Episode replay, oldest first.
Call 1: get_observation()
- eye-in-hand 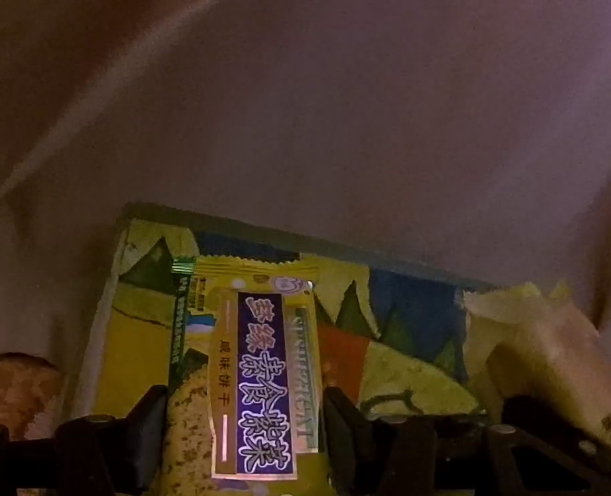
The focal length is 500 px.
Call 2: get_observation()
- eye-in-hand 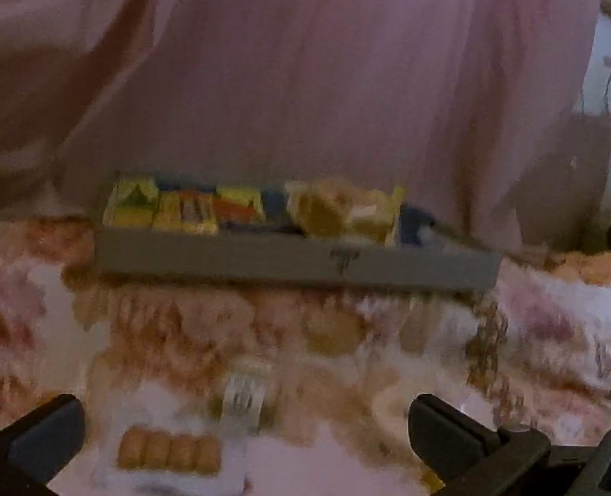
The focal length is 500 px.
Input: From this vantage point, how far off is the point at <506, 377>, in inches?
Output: about 17.6 inches
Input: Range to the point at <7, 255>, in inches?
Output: about 13.2 inches
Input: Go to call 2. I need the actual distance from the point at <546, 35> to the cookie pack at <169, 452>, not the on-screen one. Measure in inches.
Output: about 31.5 inches
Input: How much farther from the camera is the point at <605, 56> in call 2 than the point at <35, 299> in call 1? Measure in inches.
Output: 25.9 inches
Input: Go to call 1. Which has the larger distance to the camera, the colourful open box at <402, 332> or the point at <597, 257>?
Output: the point at <597, 257>
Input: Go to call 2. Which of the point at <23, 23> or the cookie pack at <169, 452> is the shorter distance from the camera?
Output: the cookie pack at <169, 452>
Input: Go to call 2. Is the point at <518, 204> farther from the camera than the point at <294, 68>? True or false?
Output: true
